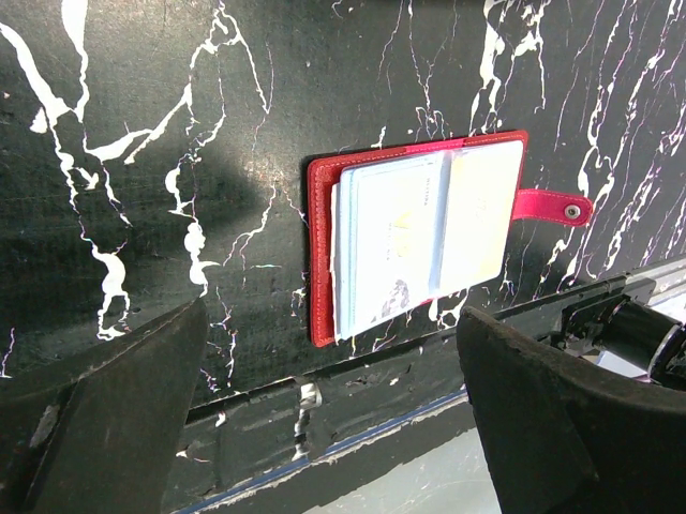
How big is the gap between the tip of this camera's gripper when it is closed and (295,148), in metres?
0.079

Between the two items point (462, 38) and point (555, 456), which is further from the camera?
point (462, 38)

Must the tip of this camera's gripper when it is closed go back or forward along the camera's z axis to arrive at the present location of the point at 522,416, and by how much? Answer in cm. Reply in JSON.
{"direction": "back", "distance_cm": 5.3}

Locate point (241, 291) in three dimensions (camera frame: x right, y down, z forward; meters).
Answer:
(-0.044, 0.015, 0.198)

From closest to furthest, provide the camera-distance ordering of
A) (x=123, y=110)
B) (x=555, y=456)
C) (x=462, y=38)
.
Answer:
(x=555, y=456)
(x=123, y=110)
(x=462, y=38)

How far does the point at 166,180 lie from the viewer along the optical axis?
0.160 metres

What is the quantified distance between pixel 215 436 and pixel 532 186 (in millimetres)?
262

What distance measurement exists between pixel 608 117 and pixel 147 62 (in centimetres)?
32.7

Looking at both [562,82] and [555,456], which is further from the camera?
[562,82]

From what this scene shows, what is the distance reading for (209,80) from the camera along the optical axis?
0.155m

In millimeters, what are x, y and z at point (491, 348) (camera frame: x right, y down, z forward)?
(43, 24, 115)

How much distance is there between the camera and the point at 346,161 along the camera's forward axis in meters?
0.196

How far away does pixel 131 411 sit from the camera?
0.314 feet

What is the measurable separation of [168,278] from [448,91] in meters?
0.168

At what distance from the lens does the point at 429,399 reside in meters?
0.338

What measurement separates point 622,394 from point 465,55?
197 millimetres

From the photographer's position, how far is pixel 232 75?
15.9cm

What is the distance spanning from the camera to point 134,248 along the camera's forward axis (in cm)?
16.4

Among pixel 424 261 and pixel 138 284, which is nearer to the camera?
pixel 138 284

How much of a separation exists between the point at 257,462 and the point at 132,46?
8.97 inches

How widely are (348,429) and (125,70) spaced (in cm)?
25.1

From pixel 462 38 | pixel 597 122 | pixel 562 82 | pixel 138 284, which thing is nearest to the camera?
pixel 138 284

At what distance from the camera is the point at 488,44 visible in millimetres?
223

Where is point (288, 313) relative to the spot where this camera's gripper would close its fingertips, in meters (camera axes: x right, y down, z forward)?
(-0.022, 0.009, 0.070)

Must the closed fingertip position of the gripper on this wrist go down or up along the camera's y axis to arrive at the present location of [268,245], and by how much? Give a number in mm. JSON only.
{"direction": "up", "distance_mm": 26}

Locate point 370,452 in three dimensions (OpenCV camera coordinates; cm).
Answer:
(2.6, 14.3, 31.1)

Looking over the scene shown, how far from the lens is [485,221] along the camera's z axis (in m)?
0.263
